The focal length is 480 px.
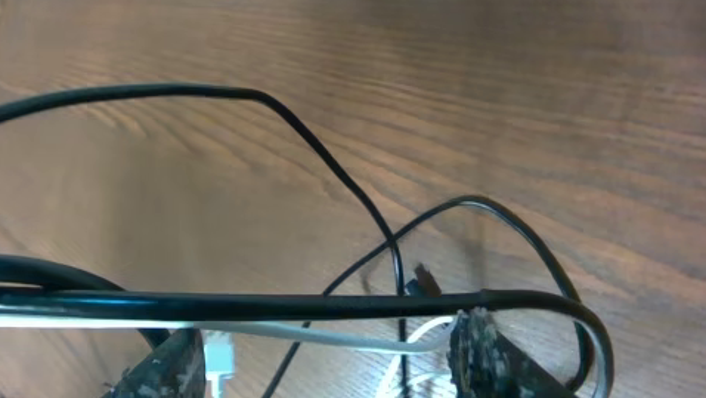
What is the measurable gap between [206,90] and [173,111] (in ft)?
0.18

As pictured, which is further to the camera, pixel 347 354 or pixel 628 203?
pixel 347 354

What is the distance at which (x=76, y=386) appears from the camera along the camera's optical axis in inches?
19.92

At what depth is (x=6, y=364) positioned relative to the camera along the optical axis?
1.968ft

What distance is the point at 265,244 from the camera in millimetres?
386

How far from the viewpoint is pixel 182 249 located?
0.44m

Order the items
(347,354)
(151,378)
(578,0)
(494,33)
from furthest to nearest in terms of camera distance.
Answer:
(347,354) → (494,33) → (578,0) → (151,378)

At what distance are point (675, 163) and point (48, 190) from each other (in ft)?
2.15

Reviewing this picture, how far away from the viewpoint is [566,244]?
0.891ft

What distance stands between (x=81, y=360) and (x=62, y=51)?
0.41 meters

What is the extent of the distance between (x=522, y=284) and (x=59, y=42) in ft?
2.18

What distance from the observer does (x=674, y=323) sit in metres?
0.24

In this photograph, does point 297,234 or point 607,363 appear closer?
point 607,363

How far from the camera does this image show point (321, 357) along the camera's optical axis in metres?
0.34

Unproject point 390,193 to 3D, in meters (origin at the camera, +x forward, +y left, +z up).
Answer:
(0.332, -0.025, 0.004)

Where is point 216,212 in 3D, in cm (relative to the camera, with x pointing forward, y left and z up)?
(42.1, 12.2, -1.2)

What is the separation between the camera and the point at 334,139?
362mm

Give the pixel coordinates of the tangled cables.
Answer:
(296, 305)
